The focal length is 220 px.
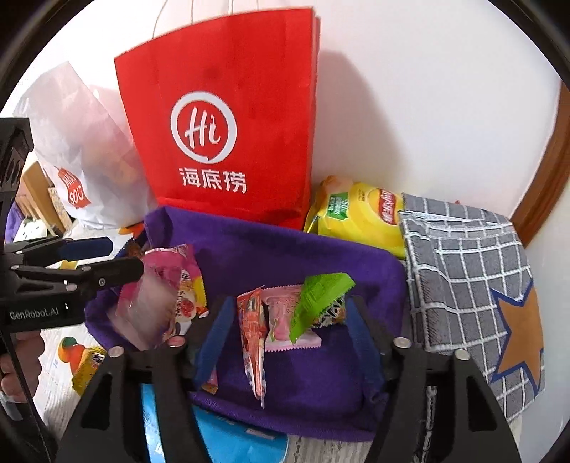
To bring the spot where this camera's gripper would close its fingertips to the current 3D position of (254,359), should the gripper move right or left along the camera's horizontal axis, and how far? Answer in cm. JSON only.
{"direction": "left", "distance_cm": 3.1}

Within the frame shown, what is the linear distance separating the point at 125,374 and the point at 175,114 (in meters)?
0.233

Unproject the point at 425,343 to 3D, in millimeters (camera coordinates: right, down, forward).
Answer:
(125, 93, 157)

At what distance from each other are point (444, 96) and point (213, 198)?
0.348 meters

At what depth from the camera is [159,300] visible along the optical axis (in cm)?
16.9

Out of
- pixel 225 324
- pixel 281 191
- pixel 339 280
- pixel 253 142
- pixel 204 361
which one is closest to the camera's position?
pixel 204 361

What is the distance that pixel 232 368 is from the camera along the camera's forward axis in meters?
0.182

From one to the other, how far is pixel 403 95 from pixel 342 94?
0.278ft

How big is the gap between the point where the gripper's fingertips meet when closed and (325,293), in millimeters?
48

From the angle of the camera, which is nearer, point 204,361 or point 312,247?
point 204,361

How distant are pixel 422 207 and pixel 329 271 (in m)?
0.162

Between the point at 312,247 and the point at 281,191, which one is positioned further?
the point at 312,247

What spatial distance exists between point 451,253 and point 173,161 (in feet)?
1.244

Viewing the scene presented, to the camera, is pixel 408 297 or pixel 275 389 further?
pixel 408 297

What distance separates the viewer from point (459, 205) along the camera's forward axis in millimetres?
259

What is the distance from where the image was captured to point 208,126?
0.619 ft

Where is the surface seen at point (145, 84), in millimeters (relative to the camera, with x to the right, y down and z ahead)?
(-153, -169, 151)

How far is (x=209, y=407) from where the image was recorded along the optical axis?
0.420 feet

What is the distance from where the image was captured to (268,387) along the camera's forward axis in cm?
17.2

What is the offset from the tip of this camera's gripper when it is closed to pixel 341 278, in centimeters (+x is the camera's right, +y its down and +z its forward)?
(4.0, -0.8, 3.7)

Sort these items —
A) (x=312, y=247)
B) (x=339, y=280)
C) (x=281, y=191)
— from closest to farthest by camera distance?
(x=339, y=280), (x=281, y=191), (x=312, y=247)

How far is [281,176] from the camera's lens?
0.714 ft

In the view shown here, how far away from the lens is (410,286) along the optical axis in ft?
0.767

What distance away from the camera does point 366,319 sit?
89 mm

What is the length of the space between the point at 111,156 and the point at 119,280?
0.792 ft

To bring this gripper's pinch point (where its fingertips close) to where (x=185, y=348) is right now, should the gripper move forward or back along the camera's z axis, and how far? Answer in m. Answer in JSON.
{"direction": "back", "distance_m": 0.059}

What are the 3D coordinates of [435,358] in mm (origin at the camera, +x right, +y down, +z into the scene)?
(59, 47, 65)
